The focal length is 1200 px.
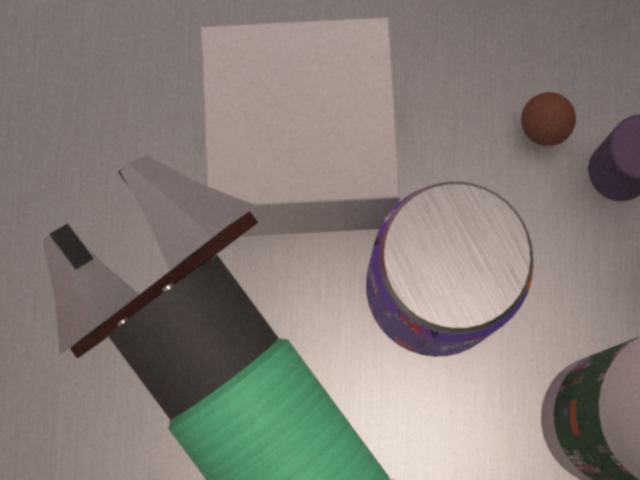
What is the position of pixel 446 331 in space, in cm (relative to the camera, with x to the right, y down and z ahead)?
(6.3, 4.6, 60.0)

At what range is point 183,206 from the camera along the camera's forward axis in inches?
18.78

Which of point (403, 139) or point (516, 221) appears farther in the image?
point (403, 139)

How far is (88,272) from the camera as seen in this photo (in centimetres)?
53.1

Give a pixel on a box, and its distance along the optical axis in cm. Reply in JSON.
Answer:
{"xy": [302, 122], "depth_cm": 64.4}

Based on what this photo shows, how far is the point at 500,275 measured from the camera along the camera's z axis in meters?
0.601

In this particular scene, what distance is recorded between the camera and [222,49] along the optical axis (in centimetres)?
65.1

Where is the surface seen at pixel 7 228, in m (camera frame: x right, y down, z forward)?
(-0.188, -0.007, 0.724)

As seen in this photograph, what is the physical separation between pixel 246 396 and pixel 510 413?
26.4cm

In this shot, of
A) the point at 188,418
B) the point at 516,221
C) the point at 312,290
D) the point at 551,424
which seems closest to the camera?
the point at 188,418

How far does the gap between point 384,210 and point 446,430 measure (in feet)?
0.452

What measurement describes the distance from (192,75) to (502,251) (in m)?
0.244

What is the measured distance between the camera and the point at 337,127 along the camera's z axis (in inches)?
25.32

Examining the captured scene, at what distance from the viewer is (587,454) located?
60.6cm

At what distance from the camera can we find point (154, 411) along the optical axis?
0.704 metres

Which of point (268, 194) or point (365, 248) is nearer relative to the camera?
point (268, 194)

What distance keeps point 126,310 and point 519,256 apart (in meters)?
0.204

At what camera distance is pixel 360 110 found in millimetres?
645
